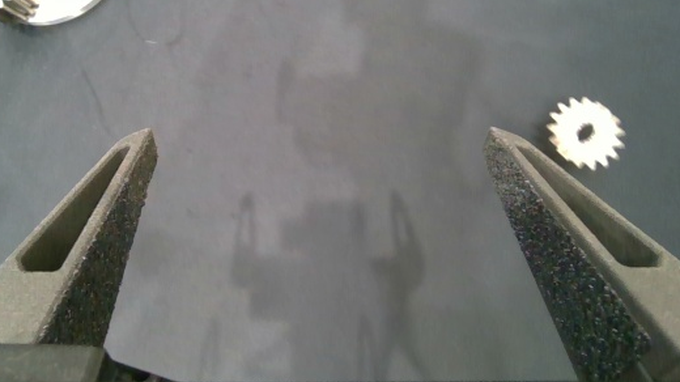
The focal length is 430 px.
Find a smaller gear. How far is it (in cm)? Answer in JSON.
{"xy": [586, 130], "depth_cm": 27.8}
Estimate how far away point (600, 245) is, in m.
0.08
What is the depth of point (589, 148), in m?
0.27
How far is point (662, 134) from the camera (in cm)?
28.2
